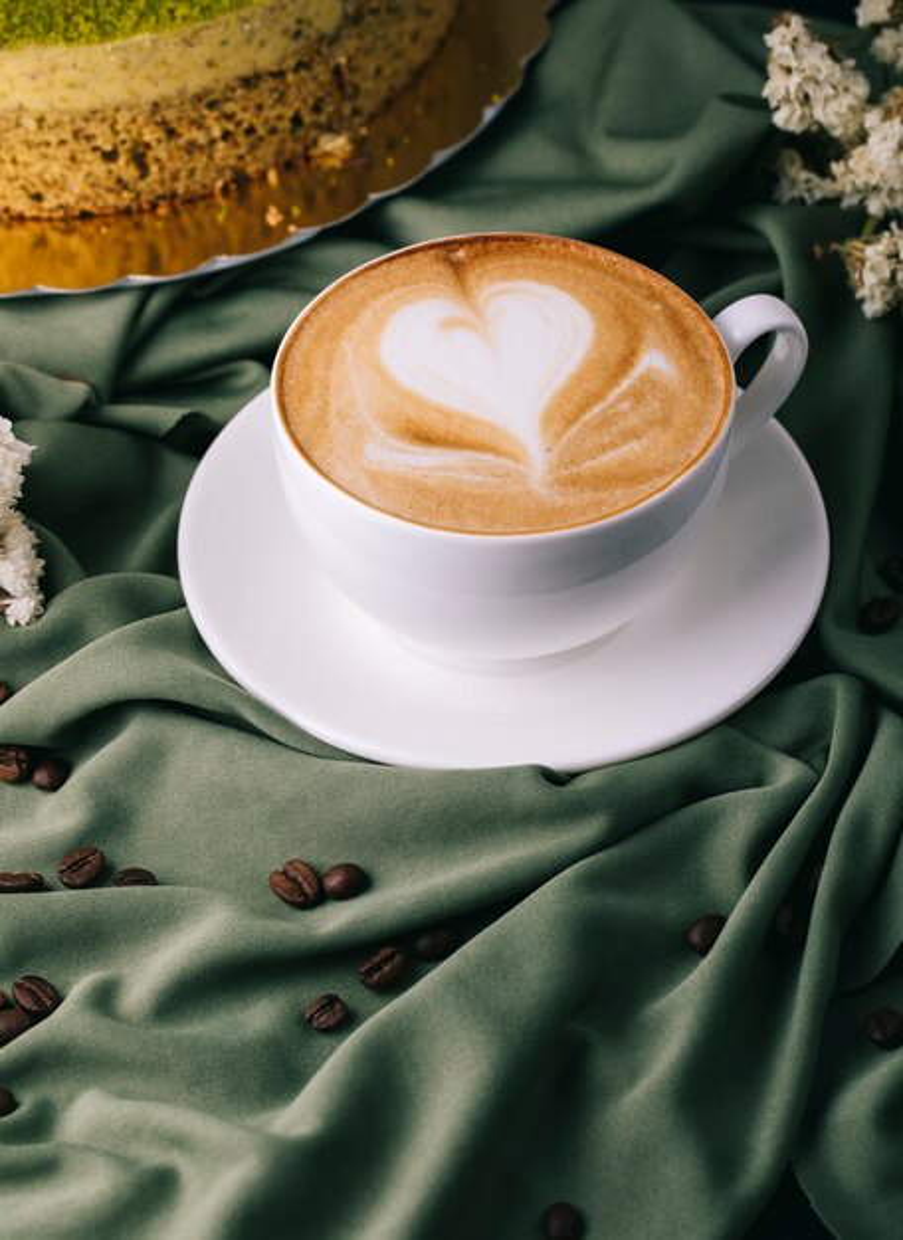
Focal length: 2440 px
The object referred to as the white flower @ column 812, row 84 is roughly 3.5 centimetres long.
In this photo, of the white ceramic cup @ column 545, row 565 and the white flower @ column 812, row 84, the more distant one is the white flower.
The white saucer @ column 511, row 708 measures 14.1 centimetres across.
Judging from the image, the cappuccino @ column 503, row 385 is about 10.3 centimetres long.
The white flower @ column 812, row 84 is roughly 2.4 centimetres across.
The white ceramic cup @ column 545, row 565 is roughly 9.5 centimetres across.
